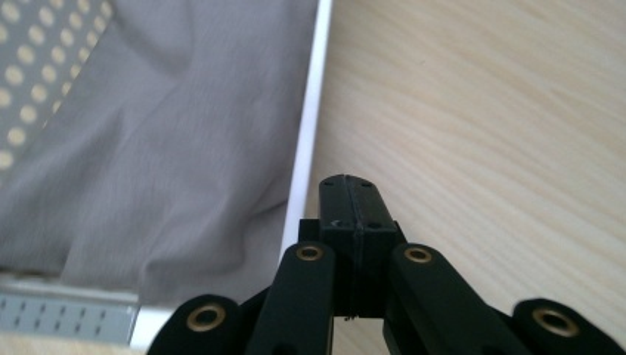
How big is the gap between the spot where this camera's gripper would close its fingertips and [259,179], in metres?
0.09

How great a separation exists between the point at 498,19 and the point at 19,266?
1.153 ft

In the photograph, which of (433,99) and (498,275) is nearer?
(498,275)

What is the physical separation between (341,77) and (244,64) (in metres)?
0.07

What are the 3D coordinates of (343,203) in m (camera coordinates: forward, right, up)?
(0.088, 0.008, -0.007)

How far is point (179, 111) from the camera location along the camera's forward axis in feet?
0.68

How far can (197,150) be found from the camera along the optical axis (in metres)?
0.20

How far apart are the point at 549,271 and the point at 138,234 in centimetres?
22.7

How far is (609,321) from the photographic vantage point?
16.1 cm

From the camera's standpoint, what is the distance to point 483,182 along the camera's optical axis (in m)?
0.19

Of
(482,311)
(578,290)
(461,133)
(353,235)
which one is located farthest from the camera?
(461,133)

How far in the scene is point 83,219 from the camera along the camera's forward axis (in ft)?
0.61

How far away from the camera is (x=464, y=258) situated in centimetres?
17.4

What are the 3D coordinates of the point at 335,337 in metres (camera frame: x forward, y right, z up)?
(0.161, 0.012, -0.081)

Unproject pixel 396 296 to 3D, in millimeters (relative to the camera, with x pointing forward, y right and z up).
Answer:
(71, 19, -26)

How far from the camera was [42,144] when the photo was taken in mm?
200

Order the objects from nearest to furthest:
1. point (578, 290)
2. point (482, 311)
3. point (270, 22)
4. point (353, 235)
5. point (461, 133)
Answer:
point (482, 311)
point (353, 235)
point (578, 290)
point (461, 133)
point (270, 22)

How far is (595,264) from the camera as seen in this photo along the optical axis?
172mm

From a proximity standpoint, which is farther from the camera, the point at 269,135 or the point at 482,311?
the point at 269,135

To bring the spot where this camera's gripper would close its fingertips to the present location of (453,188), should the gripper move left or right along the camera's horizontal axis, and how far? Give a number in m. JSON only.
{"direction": "right", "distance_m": 0.075}

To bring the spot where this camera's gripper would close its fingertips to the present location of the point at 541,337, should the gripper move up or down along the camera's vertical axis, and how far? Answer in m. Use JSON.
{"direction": "down", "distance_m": 0.019}

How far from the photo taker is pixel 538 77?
21.8 centimetres

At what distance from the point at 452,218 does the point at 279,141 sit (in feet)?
0.36

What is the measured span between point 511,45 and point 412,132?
0.350 ft

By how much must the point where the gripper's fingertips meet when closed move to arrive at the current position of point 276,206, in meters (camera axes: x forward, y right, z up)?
(0.081, -0.030, -0.011)

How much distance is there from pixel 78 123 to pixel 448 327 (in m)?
0.24

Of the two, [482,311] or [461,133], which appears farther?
[461,133]
